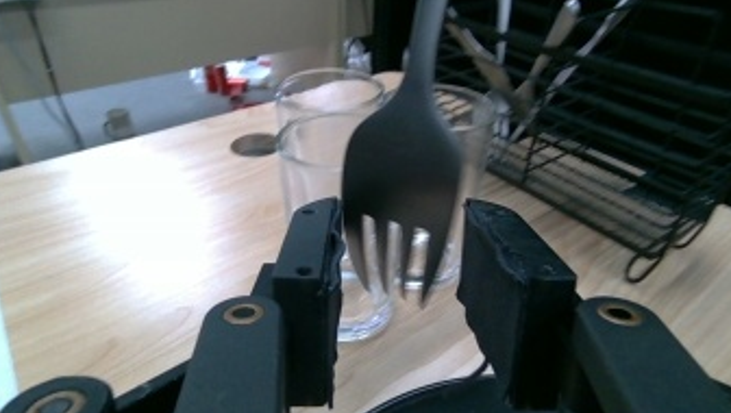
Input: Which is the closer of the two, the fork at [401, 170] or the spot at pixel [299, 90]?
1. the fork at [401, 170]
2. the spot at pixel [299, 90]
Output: 1. the fork at [401, 170]
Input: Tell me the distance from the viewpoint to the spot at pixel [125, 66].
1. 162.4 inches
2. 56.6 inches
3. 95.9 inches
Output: 2. 56.6 inches
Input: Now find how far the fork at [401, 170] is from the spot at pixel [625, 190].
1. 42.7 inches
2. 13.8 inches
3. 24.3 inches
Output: 2. 13.8 inches
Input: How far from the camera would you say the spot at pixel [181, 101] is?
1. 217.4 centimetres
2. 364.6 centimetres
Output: 1. 217.4 centimetres
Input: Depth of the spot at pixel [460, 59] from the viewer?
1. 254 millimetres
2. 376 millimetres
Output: 2. 376 millimetres
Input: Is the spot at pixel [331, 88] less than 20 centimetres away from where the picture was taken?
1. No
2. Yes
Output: 1. No
